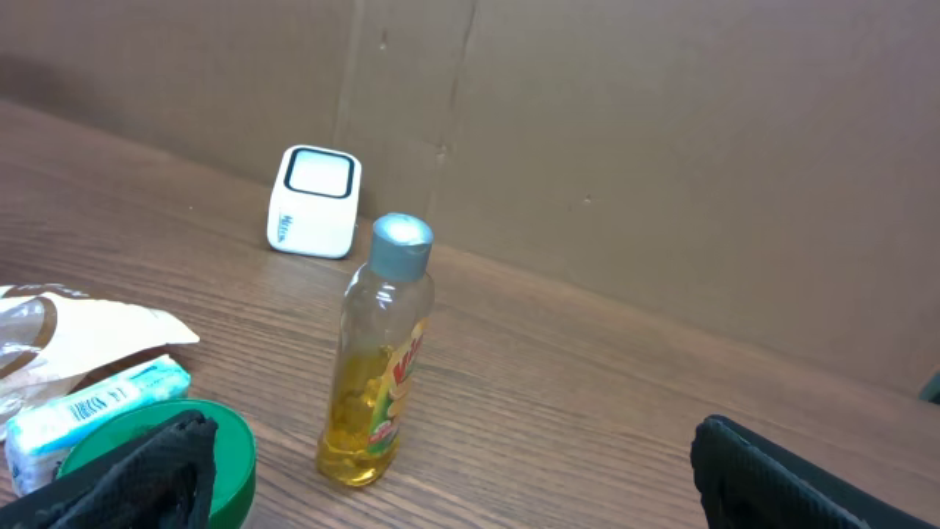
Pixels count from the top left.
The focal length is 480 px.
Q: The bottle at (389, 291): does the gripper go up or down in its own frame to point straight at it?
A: Down.
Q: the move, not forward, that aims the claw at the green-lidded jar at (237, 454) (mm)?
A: Left 93 mm, then down 80 mm.
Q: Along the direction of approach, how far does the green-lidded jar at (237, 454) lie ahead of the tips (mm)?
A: About 70 mm.
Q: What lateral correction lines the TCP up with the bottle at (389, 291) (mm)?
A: Left 39 mm.
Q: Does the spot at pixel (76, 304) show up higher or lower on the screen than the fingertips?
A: Higher.
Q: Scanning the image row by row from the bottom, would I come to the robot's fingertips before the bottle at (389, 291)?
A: Yes.
